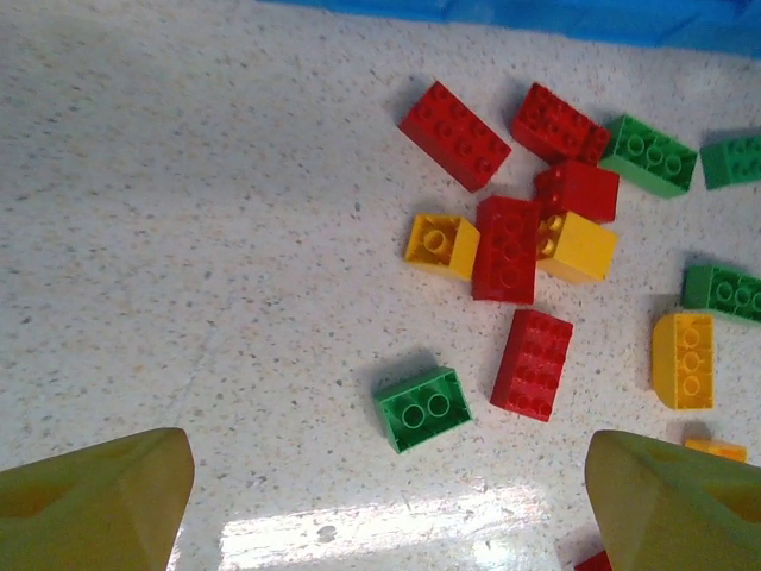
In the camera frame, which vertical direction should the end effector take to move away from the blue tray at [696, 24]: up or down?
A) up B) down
B)
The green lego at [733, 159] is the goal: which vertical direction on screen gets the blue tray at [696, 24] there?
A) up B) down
B)
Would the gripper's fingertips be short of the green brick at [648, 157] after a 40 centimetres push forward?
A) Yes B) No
B)
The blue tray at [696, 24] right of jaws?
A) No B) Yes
B)
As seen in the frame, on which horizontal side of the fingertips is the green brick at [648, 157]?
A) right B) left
A)
